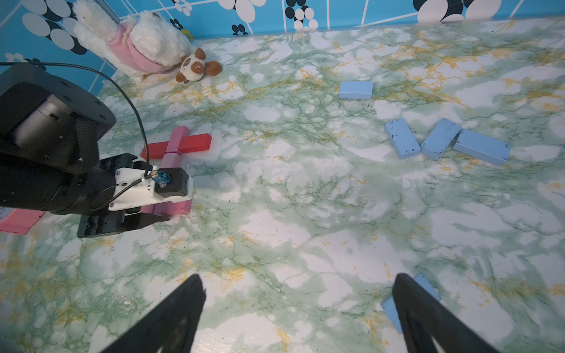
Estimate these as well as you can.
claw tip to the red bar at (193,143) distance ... 375 millimetres.
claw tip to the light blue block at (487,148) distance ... 338 millimetres.
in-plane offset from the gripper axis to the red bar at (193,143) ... Left: 204 millimetres, then down: 40 millimetres.
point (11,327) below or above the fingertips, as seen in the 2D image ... Below.
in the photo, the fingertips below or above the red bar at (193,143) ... Below.
